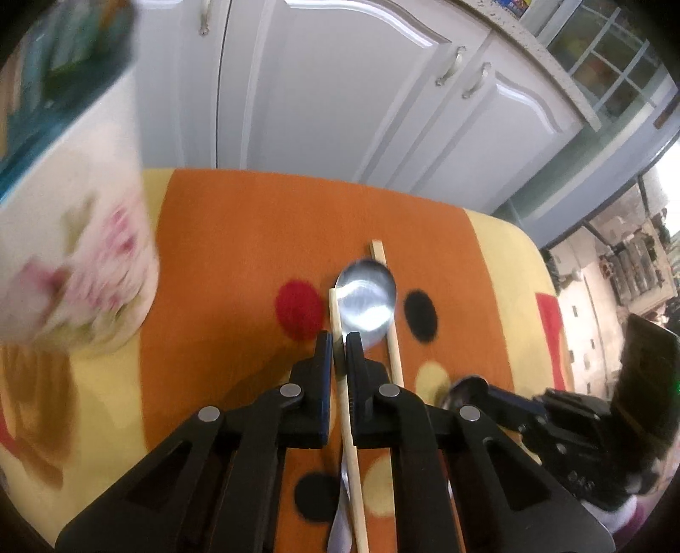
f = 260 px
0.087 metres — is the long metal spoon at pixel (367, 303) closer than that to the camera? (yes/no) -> No
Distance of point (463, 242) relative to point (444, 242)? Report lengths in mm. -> 24 millimetres
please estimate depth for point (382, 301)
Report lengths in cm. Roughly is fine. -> 15 centimetres
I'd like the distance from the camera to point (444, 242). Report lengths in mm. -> 203 millimetres
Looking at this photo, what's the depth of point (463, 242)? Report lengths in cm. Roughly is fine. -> 21 centimetres
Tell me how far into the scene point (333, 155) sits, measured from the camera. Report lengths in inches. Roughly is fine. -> 22 inches
